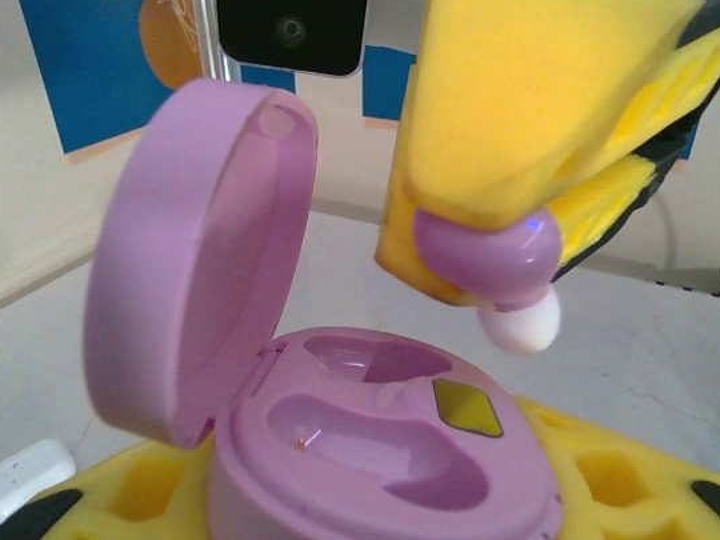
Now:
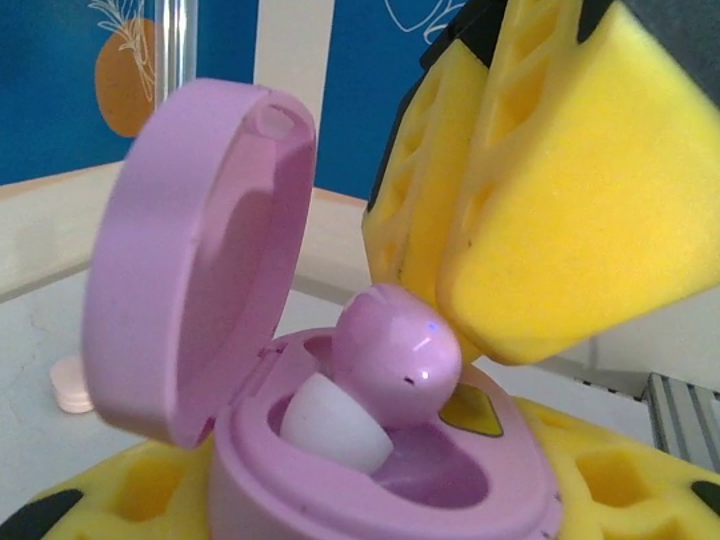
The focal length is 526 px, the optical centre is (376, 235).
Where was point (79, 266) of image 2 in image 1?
hidden
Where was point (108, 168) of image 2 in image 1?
hidden
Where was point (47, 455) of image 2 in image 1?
hidden
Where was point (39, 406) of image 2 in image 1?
hidden
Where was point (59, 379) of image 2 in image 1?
hidden
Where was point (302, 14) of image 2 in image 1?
out of view
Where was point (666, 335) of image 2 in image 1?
out of view
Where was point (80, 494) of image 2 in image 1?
on the gripper
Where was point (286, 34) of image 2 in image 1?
out of view
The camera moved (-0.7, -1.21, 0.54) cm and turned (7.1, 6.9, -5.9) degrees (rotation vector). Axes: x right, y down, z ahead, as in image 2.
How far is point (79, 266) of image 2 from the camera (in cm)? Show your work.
In image 1: hidden, so can't triangulate
Depth ≈ 70.7 cm
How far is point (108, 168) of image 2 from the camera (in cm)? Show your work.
In image 1: hidden, so can't triangulate
Depth ≈ 71.5 cm
